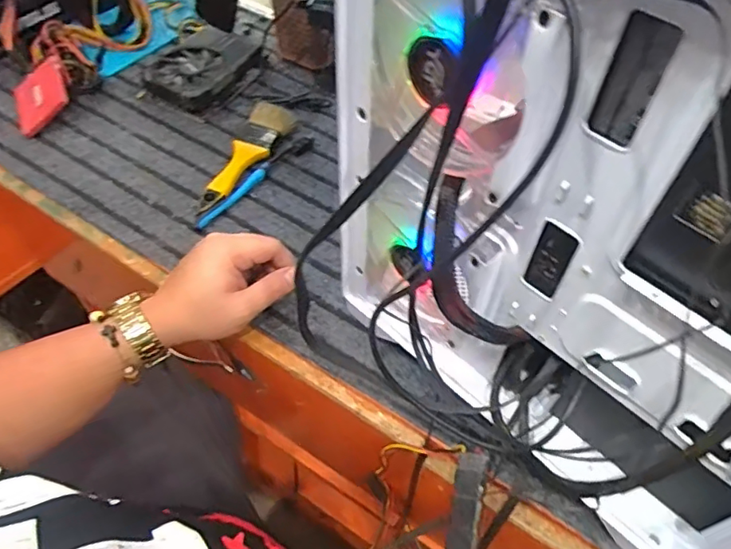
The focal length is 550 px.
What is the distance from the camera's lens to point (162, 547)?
0.40m

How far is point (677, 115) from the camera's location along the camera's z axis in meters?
0.23

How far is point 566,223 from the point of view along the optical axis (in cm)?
30.7

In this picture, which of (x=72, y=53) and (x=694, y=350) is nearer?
(x=694, y=350)

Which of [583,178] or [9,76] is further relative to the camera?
[9,76]

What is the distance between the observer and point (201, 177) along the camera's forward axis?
66.1 centimetres

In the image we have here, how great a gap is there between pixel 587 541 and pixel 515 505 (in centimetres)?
6.7

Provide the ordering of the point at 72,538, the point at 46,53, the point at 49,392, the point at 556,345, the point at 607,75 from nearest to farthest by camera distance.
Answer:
1. the point at 607,75
2. the point at 72,538
3. the point at 556,345
4. the point at 49,392
5. the point at 46,53

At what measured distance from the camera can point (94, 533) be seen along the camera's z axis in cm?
33.8

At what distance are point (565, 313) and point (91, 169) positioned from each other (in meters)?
0.58

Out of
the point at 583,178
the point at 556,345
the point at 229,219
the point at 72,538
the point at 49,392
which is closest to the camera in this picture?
the point at 583,178

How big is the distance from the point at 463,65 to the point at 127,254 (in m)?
0.45

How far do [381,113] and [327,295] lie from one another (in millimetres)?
251

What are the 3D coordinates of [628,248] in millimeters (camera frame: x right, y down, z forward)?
(140, -14, 283)

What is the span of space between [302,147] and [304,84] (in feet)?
0.45

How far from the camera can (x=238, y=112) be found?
2.433ft

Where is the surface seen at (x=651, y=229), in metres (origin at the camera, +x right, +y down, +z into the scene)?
(0.147, -0.023, 0.271)

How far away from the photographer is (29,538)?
30.5 centimetres

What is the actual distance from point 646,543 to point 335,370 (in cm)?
28.7

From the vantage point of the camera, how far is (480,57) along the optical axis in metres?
0.26

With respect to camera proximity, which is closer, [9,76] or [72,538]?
[72,538]

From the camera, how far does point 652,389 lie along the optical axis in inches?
12.84

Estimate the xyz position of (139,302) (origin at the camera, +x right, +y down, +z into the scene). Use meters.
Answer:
(-0.201, 0.025, 0.502)
